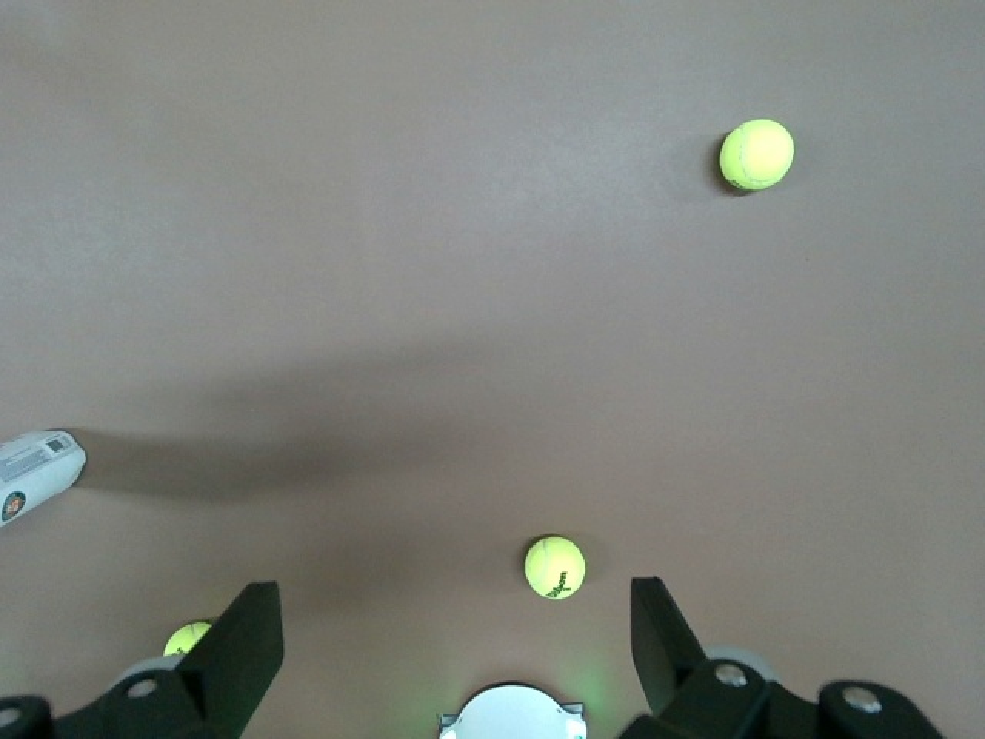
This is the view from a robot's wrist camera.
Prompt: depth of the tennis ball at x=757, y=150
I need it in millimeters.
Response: 559

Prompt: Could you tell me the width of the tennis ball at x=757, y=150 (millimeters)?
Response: 65

